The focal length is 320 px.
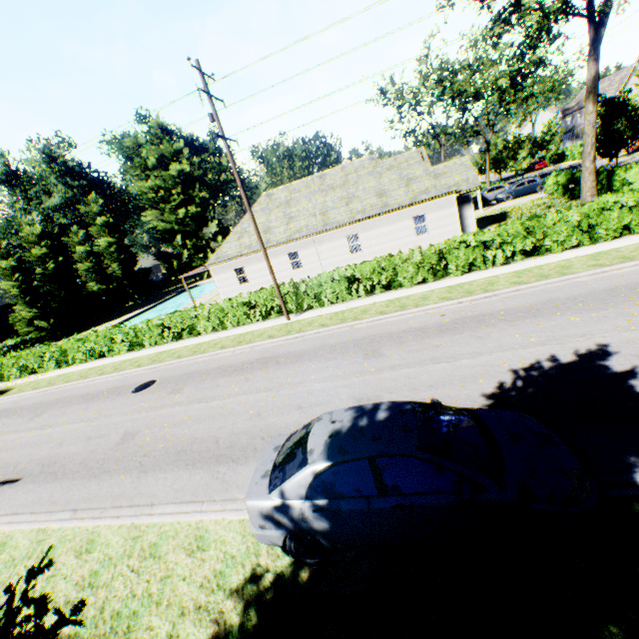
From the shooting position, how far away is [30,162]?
49.5m

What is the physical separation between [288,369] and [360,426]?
686 centimetres

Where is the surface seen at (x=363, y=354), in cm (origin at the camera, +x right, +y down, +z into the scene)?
(152, 121, 1091)

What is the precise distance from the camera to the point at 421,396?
7887mm

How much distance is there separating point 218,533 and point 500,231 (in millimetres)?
15370

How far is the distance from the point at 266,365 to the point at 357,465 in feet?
27.9

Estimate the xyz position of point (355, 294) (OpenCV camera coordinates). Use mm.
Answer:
(1911, -1335, 16750)

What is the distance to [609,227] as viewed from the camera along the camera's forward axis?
1342 centimetres

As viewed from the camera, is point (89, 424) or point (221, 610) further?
point (89, 424)

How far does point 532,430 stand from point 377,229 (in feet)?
69.4

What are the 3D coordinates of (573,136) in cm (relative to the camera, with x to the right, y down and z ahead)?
(5995, -4322, 7538)

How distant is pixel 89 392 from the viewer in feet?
52.5

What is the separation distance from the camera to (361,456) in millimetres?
4422

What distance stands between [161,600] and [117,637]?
0.64 meters

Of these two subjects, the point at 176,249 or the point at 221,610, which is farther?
the point at 176,249

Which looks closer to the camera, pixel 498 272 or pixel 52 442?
pixel 52 442

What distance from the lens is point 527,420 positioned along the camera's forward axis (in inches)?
199

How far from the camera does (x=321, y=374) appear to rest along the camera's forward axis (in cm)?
1047

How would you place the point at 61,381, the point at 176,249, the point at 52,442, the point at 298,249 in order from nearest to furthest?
1. the point at 52,442
2. the point at 61,381
3. the point at 298,249
4. the point at 176,249

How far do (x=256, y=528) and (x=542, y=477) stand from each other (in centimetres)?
402

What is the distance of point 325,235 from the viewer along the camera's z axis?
25.0 meters

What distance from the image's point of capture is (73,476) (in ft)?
30.4

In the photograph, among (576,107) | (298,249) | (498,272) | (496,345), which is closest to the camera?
(496,345)
